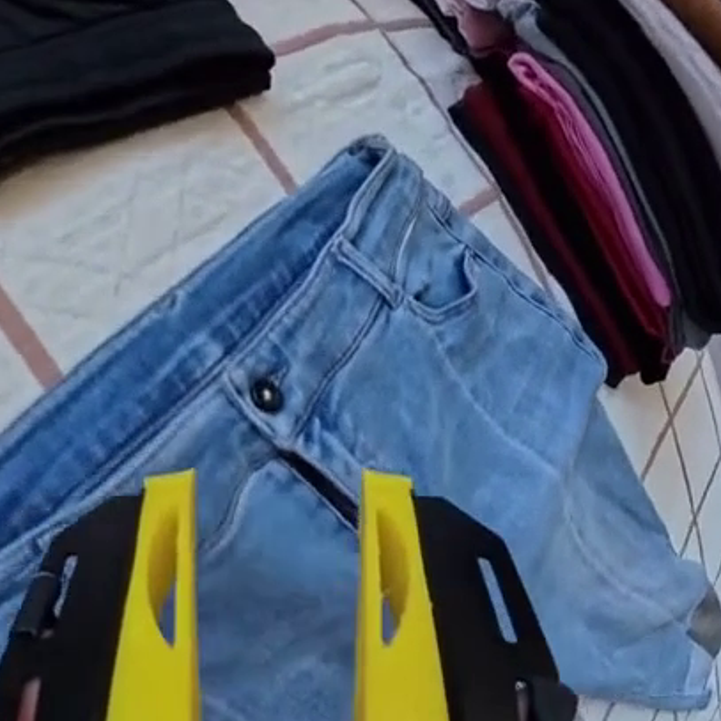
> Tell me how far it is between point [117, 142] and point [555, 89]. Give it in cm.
Best guess: 38.4 centimeters.
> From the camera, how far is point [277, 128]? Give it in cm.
Maybe 37.4 centimeters.
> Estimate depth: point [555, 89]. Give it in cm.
It's roughly 43.7 centimeters from the lens.
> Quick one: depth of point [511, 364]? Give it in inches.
Somewhere near 16.9 inches.
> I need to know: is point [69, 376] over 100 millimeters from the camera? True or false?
True
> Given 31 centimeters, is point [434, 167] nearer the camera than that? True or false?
False
